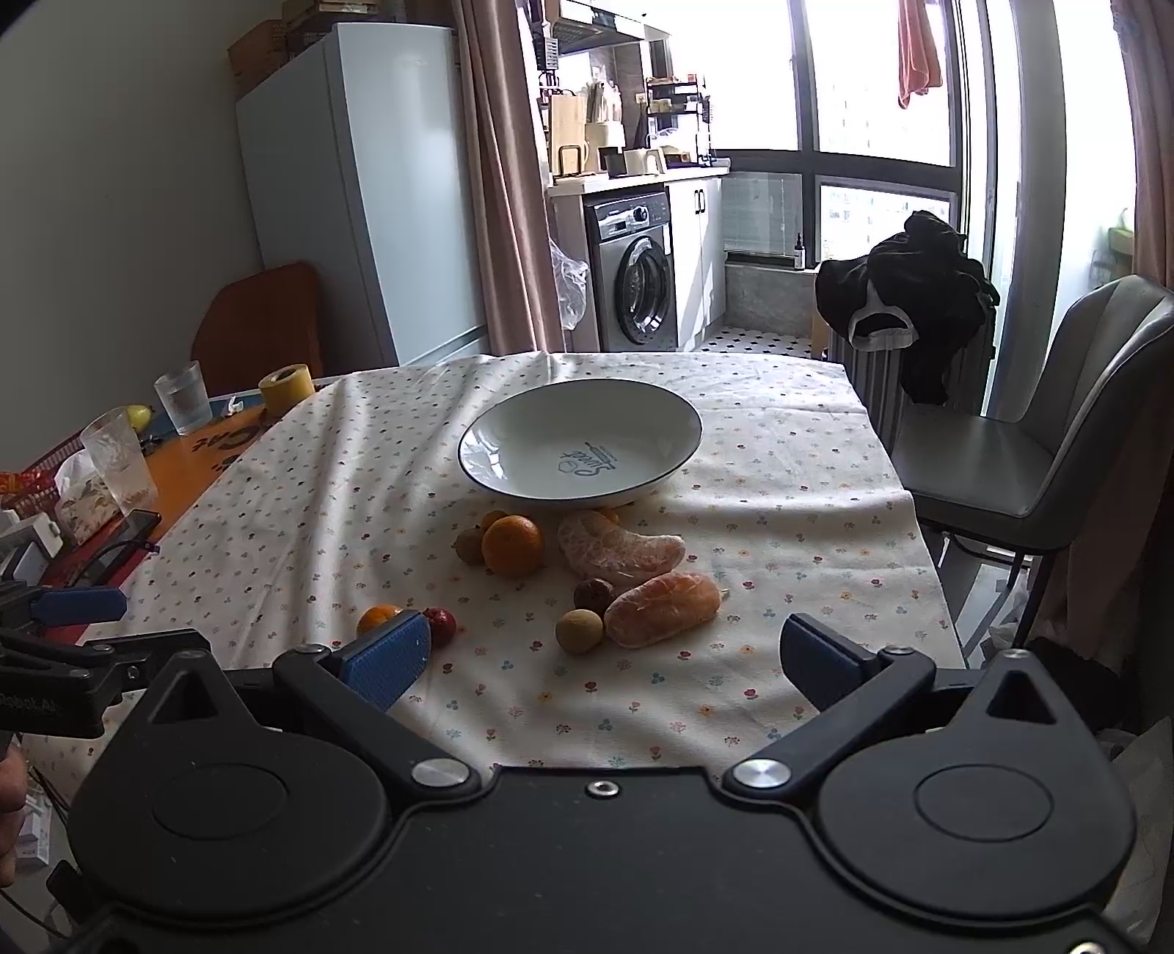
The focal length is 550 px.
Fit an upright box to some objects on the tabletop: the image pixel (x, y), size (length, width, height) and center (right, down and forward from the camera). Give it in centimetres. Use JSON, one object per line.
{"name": "brown longan fruit", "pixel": [578, 632], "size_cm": [2.7, 1.6, 2.1], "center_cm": [-0.4, 9.4, 31.3]}
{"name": "peeled pomelo segment", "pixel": [665, 606], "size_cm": [7.2, 3.1, 2.0], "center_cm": [4.6, 8.2, 32.2]}
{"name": "peeled pomelo segment", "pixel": [593, 546], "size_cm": [8.5, 4.0, 2.5], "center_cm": [1.8, 5.6, 36.2]}

